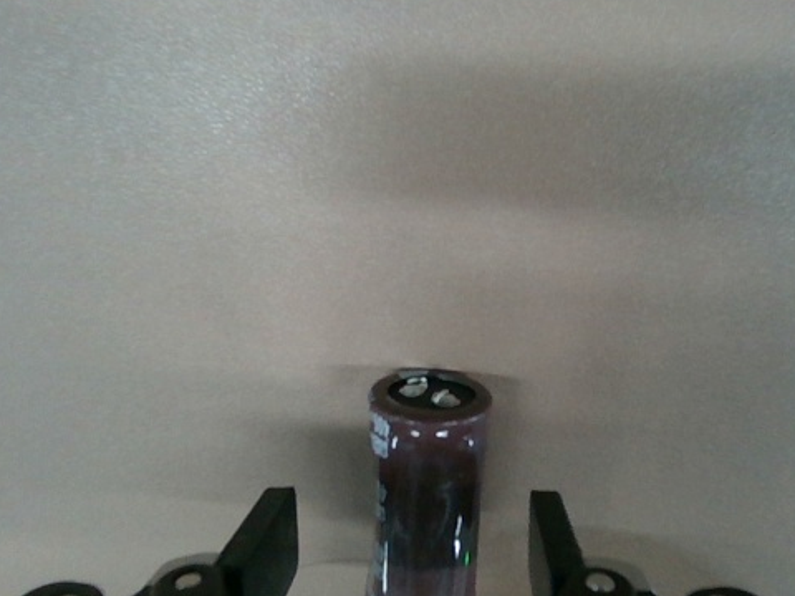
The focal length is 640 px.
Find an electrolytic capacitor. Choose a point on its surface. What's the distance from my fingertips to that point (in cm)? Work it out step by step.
Where the fingertips would meet: pixel (410, 542), depth ≈ 16.4 cm
Electrolytic capacitor: pixel (429, 413), depth ≈ 14.4 cm
Forward = object depth - fingertip depth = 14.4 - 16.4 = -2.0 cm
Right of the fingertips ≈ 0.6 cm
Down from the fingertips ≈ -3.7 cm
Straight-line distance = √(forward² + right² + down²) = √((-2.0)² + 0.6² + (-3.7)²) = 4.2 cm
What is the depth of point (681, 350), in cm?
16.4
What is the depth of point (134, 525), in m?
0.18
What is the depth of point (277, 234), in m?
0.16
